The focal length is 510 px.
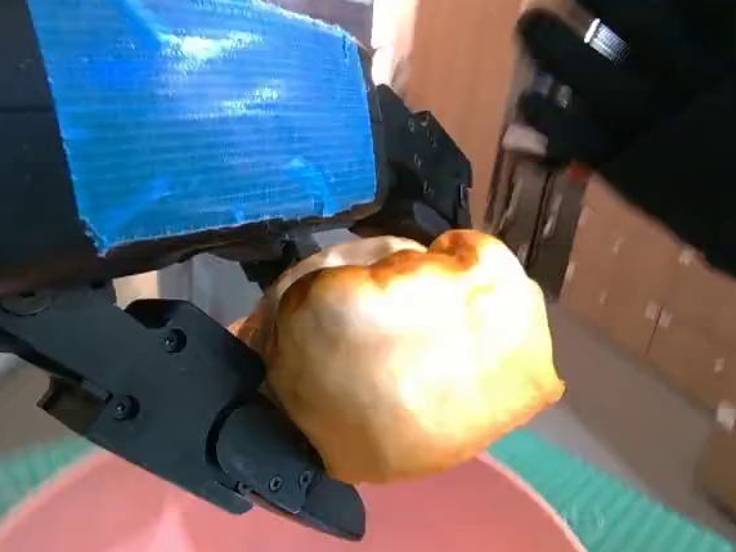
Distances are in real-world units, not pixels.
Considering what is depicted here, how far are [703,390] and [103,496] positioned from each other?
218.7 cm

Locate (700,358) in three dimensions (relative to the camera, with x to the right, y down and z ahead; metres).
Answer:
(1.259, 0.312, 1.877)

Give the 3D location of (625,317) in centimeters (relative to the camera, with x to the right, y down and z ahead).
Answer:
(113.3, 18.1, 219.2)

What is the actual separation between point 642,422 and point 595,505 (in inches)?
64.13

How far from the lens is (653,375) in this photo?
6.707 ft

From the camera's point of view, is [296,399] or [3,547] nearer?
[296,399]

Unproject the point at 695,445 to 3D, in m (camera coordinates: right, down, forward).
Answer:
(1.064, 0.552, 1.602)

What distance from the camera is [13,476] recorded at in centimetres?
29.8

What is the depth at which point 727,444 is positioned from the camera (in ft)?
4.597

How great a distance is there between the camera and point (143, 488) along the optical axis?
0.195 m

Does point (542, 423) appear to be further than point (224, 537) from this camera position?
Yes

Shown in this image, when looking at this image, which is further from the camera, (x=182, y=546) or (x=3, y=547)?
(x=182, y=546)

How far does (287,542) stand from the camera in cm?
22.3

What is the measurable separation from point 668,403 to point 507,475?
6.531 feet

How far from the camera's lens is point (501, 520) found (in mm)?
200

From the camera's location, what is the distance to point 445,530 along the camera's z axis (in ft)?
0.704

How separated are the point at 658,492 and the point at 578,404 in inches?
16.64

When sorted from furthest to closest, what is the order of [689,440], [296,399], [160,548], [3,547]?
[689,440], [160,548], [3,547], [296,399]

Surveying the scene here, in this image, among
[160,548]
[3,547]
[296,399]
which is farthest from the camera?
[160,548]

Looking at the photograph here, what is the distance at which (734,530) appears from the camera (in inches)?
49.82

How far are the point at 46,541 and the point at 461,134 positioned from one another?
3.315 metres

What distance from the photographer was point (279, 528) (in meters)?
0.224

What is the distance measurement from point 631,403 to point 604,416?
0.180 meters
